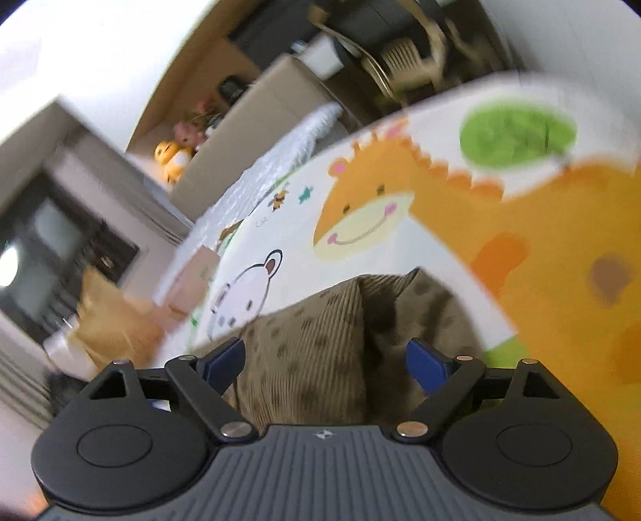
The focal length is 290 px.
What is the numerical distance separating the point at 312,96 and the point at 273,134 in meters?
0.294

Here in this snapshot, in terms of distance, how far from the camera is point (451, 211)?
24.4cm

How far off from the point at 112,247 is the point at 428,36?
9.133 feet

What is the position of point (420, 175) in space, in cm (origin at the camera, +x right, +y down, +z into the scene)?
(10.8, -10.7, 31.1)

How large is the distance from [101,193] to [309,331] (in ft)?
9.806

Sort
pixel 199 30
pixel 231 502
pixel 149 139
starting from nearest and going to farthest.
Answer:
pixel 231 502 < pixel 199 30 < pixel 149 139

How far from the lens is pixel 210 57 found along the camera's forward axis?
150.4 cm

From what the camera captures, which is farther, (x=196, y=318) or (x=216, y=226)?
(x=216, y=226)

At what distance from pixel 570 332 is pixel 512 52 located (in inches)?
56.97

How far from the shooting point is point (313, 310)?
19.7cm

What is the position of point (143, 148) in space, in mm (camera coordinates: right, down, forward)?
(-1385, -942, 1848)

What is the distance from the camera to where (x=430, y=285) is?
0.670ft

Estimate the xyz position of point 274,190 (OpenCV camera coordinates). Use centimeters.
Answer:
(-11.6, -19.0, 67.9)

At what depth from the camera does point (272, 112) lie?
4.347 ft

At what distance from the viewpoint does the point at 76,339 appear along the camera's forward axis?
559 millimetres

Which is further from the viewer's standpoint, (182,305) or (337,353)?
(182,305)

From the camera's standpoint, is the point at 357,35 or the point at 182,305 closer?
the point at 182,305

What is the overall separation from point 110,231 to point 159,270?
0.620 metres

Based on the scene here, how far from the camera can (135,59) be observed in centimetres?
117.3

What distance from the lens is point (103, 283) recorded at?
0.647m

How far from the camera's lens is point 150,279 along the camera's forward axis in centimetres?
240.2

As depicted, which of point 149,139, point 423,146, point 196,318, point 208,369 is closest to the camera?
point 208,369

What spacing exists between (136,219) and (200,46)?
1731 millimetres
